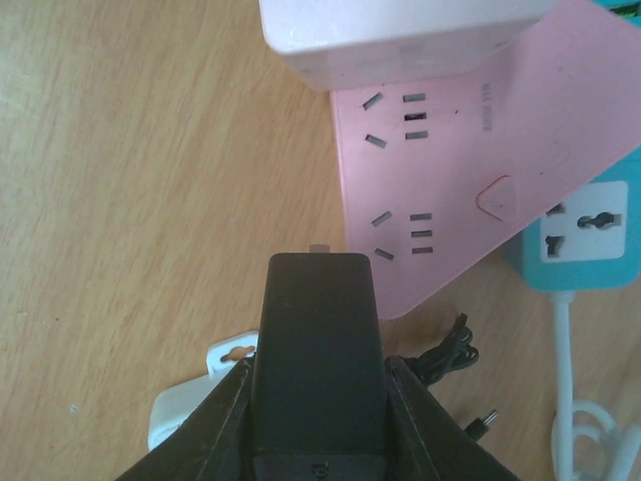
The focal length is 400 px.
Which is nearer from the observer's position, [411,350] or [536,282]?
[536,282]

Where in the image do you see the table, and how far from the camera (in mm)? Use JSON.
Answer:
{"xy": [121, 150], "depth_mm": 145}

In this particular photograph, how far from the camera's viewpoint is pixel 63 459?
0.525 feet

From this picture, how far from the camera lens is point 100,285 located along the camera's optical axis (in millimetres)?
152

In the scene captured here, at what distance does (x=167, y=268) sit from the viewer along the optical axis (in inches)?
6.21

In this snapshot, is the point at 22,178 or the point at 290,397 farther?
the point at 22,178

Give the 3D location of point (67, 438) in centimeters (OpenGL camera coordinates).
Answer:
(-10.2, -8.2, -15.9)

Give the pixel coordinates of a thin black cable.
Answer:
[446,355]

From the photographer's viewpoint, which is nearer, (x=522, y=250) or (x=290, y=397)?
(x=290, y=397)

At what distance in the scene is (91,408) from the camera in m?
0.159

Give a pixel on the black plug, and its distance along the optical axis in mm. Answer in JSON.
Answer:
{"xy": [480, 427], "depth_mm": 213}

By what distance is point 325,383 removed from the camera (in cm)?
7.1

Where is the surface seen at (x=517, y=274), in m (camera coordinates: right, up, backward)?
(0.107, -0.019, -0.209)

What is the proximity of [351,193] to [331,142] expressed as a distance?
0.116ft

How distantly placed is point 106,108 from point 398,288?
0.410 ft

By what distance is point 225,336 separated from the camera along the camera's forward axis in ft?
0.557

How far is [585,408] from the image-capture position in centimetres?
22.0

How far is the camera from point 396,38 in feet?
0.259

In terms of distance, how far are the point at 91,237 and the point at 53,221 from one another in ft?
0.045

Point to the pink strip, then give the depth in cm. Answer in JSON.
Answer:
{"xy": [471, 170], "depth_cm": 13.4}

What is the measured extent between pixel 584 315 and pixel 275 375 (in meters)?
0.230
